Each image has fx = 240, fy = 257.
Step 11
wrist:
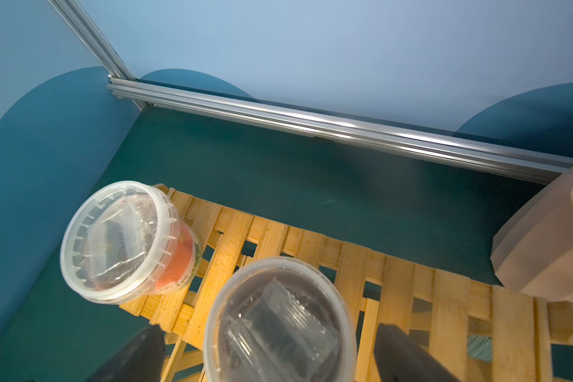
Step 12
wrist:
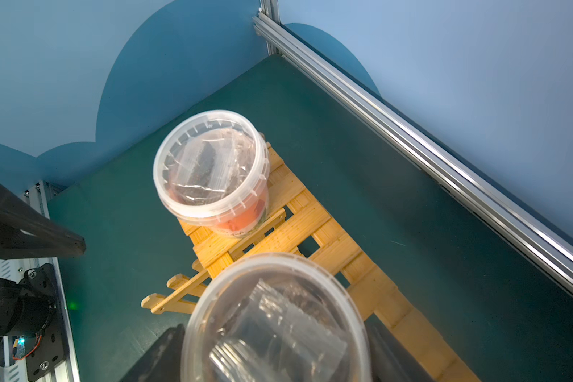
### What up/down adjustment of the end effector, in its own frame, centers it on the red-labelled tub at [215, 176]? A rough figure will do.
Up 4 centimeters.

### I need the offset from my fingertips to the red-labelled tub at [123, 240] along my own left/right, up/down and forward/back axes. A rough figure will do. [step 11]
Left 9 centimeters, up 0 centimeters and forward 6 centimeters.

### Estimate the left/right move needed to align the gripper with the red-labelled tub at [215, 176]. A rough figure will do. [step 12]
Left 3 centimeters.

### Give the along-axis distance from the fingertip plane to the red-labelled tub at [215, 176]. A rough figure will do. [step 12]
Roughly 7 centimeters.

